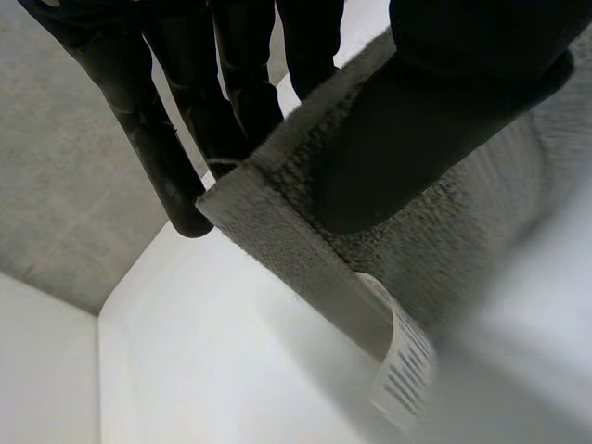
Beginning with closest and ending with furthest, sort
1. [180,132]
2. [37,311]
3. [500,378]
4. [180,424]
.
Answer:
[500,378] → [180,424] → [37,311] → [180,132]

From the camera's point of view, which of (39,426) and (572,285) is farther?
(39,426)

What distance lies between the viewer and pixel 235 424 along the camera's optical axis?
10.66 inches

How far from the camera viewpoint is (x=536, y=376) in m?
0.17

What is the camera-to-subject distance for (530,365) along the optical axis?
169 mm

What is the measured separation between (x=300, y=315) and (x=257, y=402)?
0.07 m

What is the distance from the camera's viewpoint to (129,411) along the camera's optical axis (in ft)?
1.28

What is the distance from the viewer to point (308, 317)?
284 mm

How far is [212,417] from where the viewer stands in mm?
291

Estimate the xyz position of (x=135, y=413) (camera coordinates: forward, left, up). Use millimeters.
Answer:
(381, 170, -203)

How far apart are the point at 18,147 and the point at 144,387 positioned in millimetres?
453

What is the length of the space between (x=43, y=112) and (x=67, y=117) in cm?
3.3

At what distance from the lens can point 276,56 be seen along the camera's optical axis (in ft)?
2.46

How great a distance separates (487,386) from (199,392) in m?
0.24

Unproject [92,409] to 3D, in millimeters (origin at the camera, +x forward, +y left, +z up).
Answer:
(445, 252, -232)

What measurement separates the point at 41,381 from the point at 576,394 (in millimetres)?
528

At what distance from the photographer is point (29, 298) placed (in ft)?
1.91

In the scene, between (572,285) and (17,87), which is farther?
(17,87)

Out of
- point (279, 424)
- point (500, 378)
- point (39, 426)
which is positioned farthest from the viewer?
point (39, 426)

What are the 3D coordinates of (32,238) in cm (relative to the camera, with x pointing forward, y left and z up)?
(62.1, 45.4, -2.9)

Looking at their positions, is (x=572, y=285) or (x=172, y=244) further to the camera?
(x=172, y=244)

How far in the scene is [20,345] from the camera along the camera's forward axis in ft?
1.55

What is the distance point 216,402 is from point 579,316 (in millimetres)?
260
